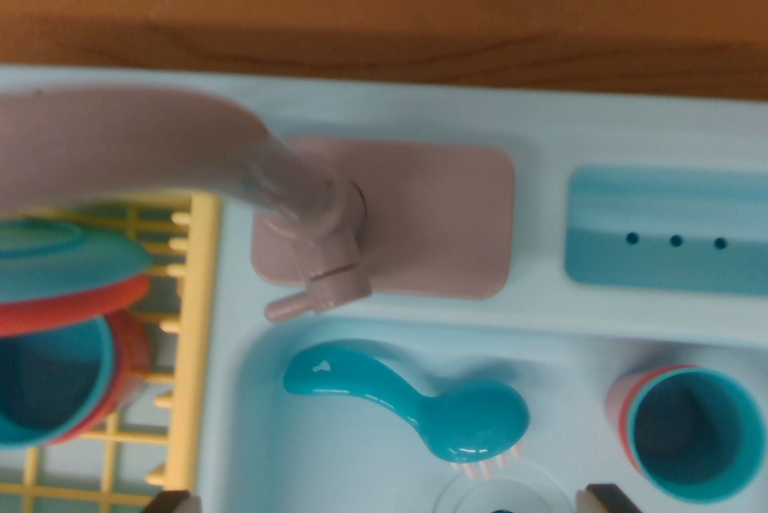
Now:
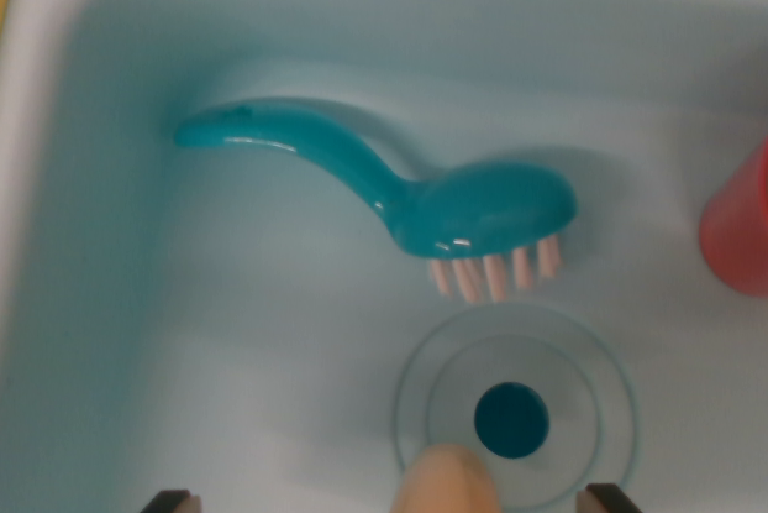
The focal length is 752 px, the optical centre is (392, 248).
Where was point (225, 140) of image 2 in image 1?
[315, 390]
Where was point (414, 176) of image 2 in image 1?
[428, 384]
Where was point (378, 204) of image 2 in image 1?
[411, 418]
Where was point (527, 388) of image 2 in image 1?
[511, 512]
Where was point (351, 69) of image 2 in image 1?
[384, 325]
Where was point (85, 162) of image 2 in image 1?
[247, 429]
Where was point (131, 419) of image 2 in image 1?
out of view
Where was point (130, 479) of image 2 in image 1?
out of view
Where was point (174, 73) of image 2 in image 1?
[281, 350]
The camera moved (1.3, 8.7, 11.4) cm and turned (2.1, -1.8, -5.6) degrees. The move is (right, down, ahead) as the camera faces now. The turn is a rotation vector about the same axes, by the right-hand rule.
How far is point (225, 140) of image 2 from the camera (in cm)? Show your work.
In image 1: (315, 390)
Lens distortion: small
With the camera's turn undone = (315, 390) rotated by (-2.1, 1.8, 5.6) degrees = (323, 411)
Shift in y = 411 - 140 = 271 px
Pixels from centre = 411 - 248 = 163 px
Depth = (focal length * move down - pixels from centre * move ahead) / shift = (752 * 8.7 - 163 * 11.4) / 271 = (6542.4 - 1858.2) / 271 = 4684.2 / 271 = 17.3 cm
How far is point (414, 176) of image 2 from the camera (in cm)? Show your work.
In image 1: (428, 384)
Lens distortion: small
With the camera's turn undone = (428, 384) rotated by (-2.1, 1.8, 5.6) degrees = (437, 417)
Shift in y = 417 - 176 = 241 px
Pixels from centre = 417 - 248 = 169 px
Depth = (focal length * move down - pixels from centre * move ahead) / shift = (752 * 8.7 - 169 * 11.4) / 241 = (6542.4 - 1926.6) / 241 = 4615.8 / 241 = 19.2 cm
